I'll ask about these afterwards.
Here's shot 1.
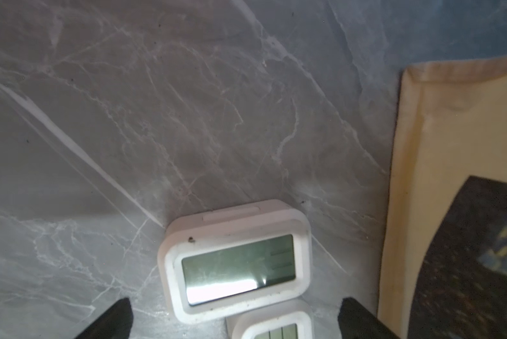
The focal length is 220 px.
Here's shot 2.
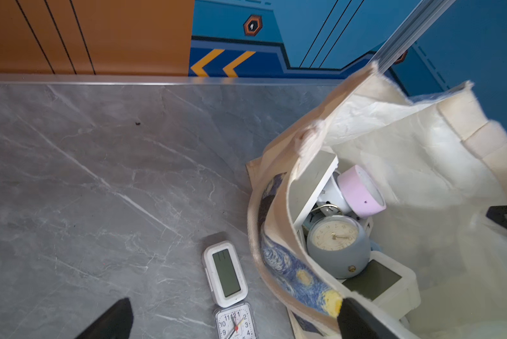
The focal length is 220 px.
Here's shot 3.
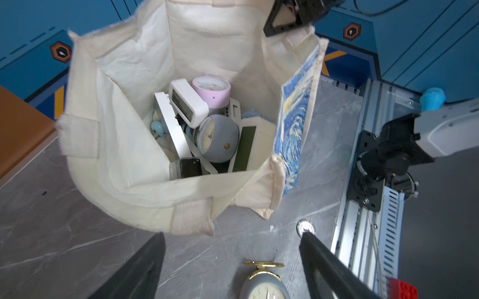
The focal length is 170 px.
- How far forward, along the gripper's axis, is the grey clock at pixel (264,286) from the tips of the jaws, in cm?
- For the fingertips to be even with the grey clock at pixel (264,286), the arm must advance 8.9cm.
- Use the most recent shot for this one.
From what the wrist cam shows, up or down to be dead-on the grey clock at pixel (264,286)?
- Going by the hand-eye camera, the hand must shift toward the grey clock at pixel (264,286) down.
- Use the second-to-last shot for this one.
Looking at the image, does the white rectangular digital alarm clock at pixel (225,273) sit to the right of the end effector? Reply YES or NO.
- NO.
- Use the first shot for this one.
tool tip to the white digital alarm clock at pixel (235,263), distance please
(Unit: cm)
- The Euclidean distance from the gripper fingertips to the white digital alarm clock at pixel (235,263) is 2.9cm.
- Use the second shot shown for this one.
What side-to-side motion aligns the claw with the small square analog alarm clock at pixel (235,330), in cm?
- The lateral move that lines the hand up with the small square analog alarm clock at pixel (235,330) is 0.3cm left.
